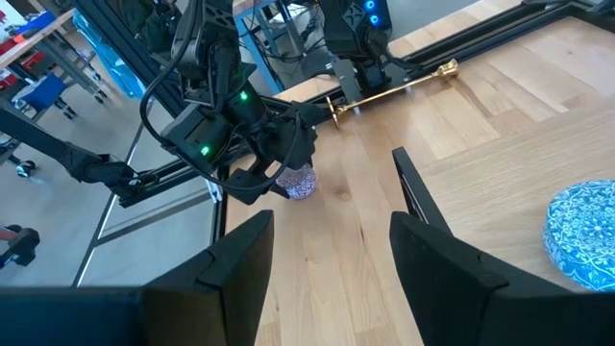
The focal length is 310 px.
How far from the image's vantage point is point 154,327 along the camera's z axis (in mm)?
37

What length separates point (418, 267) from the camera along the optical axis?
0.279 feet

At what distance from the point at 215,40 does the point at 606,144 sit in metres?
0.39

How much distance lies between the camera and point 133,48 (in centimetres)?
50.5

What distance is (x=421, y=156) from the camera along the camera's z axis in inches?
19.29

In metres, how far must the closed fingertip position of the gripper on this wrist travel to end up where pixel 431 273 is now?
0.04

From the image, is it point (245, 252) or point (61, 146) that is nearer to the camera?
point (245, 252)

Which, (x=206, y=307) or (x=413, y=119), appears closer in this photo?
(x=206, y=307)

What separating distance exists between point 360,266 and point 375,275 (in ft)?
0.07

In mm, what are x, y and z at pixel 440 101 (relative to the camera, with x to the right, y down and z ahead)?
(240, -124, 554)

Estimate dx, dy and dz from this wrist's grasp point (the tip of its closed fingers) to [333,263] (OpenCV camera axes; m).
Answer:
(0.028, 0.109, 0.320)

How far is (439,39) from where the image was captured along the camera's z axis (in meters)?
0.65

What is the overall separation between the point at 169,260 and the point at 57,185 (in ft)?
7.71

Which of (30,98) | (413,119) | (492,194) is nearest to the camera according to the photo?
(492,194)

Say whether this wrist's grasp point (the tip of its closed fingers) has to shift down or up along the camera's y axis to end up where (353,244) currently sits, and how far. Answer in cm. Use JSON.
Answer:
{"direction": "down", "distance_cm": 8.4}

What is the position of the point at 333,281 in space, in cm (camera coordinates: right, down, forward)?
(3.7, 14.6, 41.2)

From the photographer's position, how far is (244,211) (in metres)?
0.57

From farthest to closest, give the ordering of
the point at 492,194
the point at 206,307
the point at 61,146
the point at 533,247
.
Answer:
1. the point at 61,146
2. the point at 492,194
3. the point at 533,247
4. the point at 206,307

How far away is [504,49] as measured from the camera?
57.3 cm

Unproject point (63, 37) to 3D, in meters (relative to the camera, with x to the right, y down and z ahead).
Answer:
(-3.432, -1.897, 4.377)

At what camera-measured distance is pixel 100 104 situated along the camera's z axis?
4463 millimetres

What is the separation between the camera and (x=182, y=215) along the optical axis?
208.5 centimetres

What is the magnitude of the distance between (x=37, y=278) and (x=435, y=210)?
300.2 centimetres

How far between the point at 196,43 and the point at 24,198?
4225mm

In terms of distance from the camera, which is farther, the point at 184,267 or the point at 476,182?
the point at 476,182

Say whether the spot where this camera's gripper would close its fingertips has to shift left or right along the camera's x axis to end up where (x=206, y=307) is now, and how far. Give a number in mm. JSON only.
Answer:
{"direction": "left", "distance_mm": 27}

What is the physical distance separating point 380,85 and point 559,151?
0.40 meters
